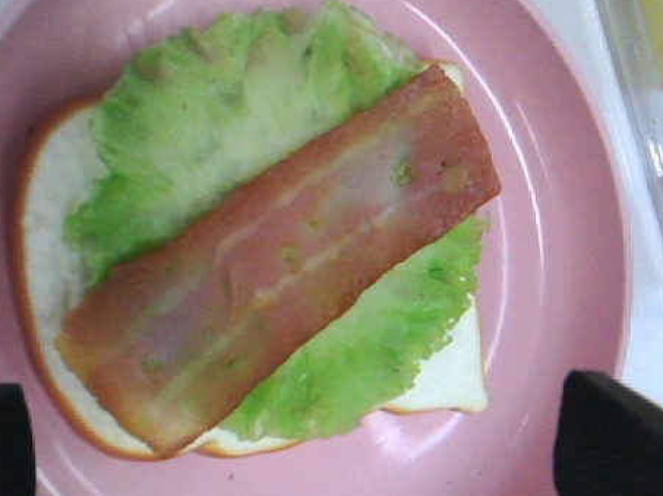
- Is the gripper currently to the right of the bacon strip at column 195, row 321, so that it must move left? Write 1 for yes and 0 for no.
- 1
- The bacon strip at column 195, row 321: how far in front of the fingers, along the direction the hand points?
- 5.6 cm
